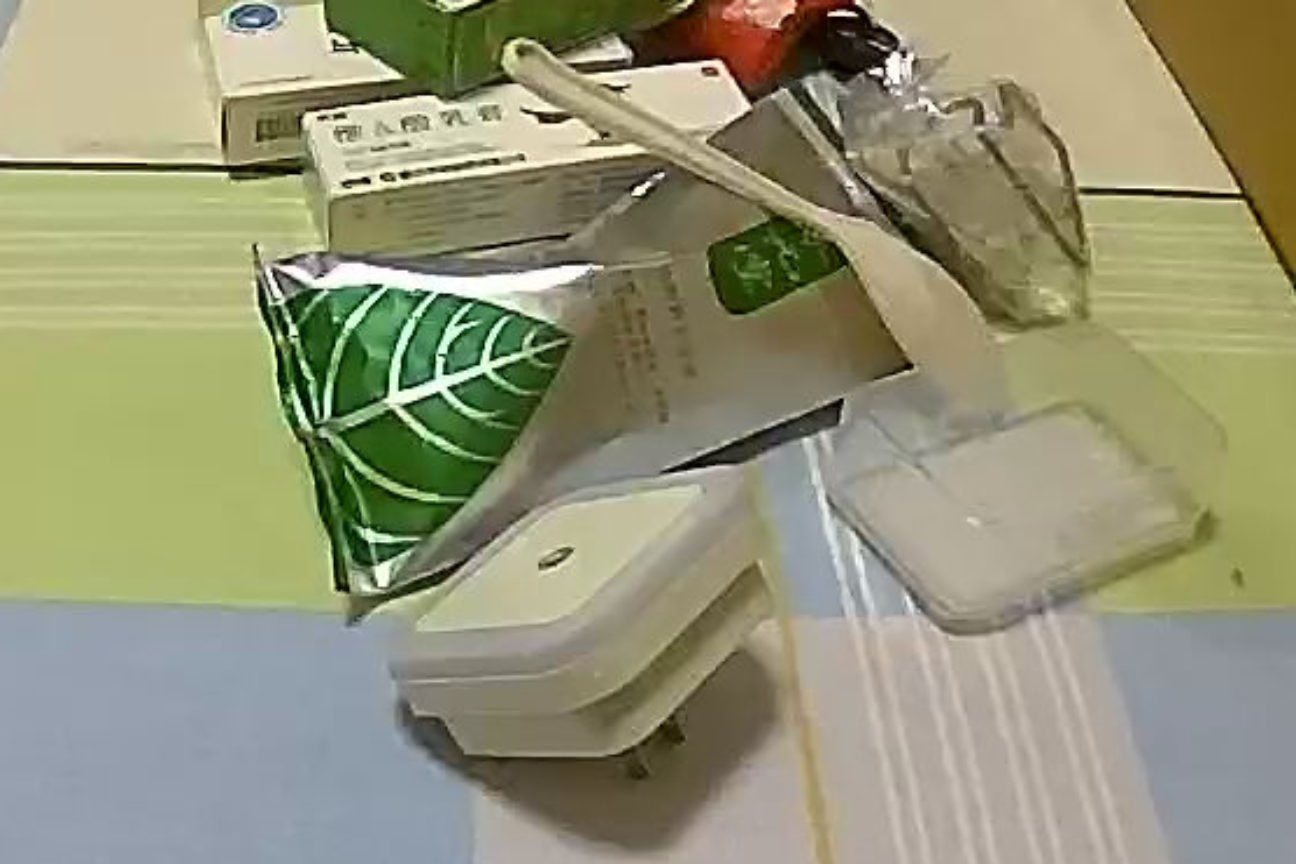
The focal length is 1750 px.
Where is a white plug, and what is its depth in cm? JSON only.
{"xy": [581, 639], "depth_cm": 31.3}
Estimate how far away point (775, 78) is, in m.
0.54
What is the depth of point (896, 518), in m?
0.41
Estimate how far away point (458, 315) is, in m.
0.39
